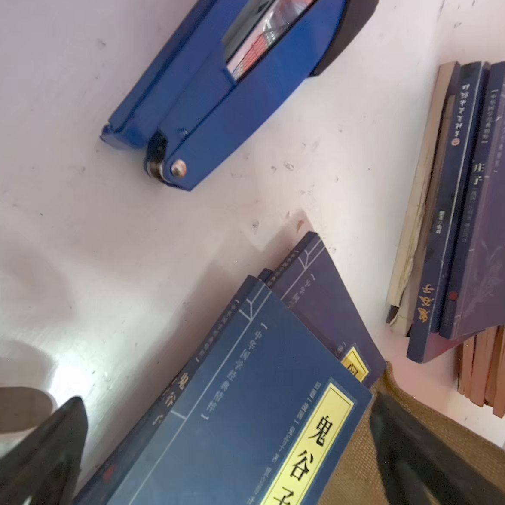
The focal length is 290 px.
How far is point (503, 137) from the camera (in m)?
0.20
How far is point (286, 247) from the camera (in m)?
0.18
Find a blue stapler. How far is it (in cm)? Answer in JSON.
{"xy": [245, 47], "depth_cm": 11.4}
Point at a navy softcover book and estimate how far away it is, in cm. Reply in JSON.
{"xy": [305, 282], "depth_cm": 16.7}
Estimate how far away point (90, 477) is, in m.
0.14
